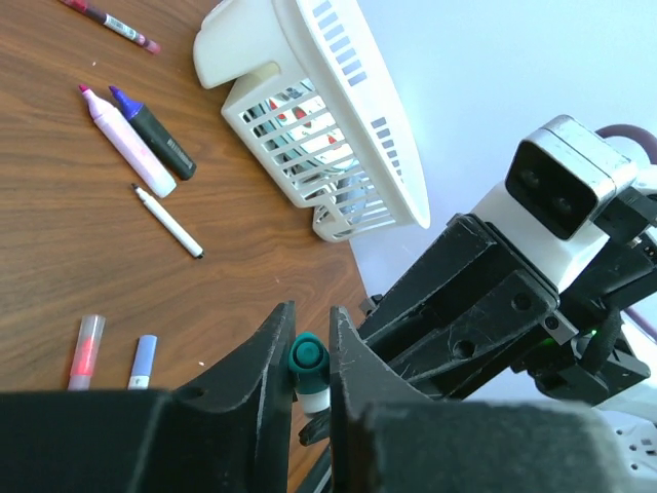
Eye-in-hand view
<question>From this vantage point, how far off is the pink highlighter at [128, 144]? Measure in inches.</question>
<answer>12.8</answer>
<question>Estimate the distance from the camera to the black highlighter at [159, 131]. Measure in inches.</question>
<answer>14.1</answer>
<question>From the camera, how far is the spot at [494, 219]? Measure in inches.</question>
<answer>8.1</answer>
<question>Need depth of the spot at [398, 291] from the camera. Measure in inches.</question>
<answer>7.7</answer>
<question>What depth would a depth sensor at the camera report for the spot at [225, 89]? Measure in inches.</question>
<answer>20.0</answer>
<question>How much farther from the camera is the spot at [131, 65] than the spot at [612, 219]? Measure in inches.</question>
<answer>8.0</answer>
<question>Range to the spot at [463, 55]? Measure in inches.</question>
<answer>27.6</answer>
